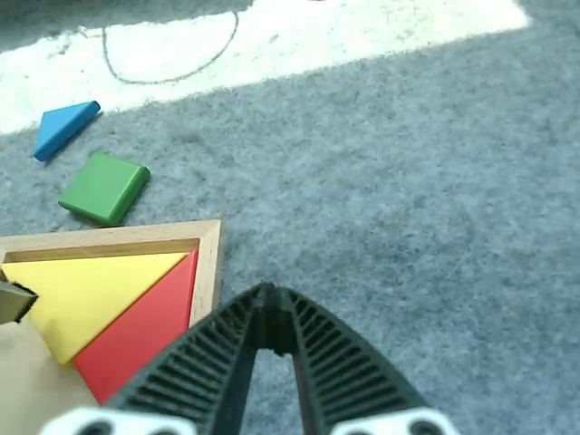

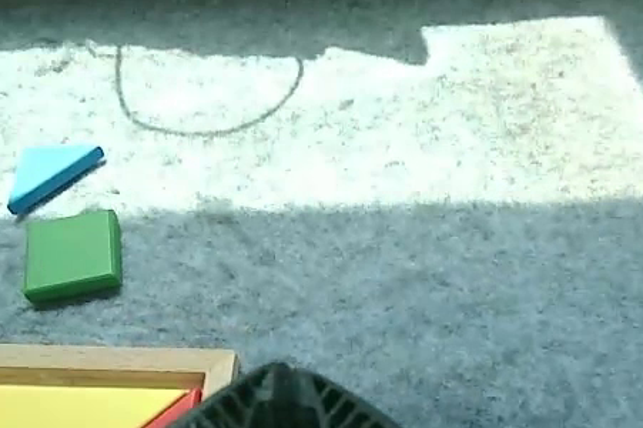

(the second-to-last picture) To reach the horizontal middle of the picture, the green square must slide right.
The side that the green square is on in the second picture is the left.
